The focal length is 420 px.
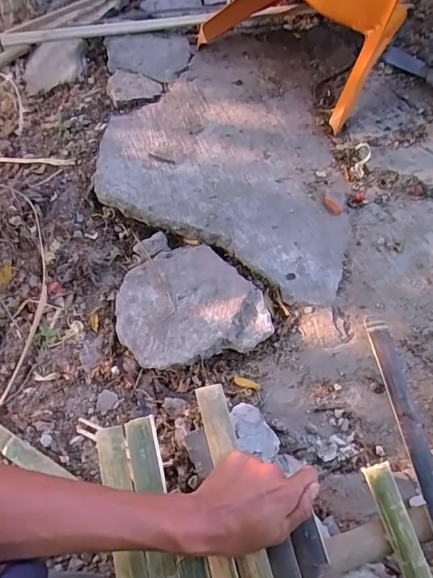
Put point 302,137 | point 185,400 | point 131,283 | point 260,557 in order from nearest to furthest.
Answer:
point 260,557
point 185,400
point 131,283
point 302,137

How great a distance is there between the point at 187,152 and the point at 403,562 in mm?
666

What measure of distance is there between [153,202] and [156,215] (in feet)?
0.090

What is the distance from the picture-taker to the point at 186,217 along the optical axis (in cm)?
68.6

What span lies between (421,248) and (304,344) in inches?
10.24

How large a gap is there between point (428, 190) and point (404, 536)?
0.560 m

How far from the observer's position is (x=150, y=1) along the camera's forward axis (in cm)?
94.8

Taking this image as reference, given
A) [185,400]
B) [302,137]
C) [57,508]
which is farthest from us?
[302,137]

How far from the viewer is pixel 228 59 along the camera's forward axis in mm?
913

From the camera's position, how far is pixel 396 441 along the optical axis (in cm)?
54.8

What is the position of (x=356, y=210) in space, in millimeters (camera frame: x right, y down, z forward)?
(244, -137, 736)

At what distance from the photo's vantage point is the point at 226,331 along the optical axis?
23.39 inches

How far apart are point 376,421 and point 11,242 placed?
644mm

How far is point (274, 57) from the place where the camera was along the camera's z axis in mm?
934

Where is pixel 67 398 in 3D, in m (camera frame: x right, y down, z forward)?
(-0.213, 0.157, 0.603)

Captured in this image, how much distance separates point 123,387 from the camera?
1.970 ft

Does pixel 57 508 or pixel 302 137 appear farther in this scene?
pixel 302 137

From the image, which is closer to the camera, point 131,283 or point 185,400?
point 185,400

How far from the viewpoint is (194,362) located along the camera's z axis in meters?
0.586

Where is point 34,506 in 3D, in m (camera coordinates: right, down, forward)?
(-0.148, 0.176, 0.342)

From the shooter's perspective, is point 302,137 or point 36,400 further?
point 302,137

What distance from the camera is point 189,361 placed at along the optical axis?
1.910 ft

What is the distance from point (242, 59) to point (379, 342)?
27.82 inches
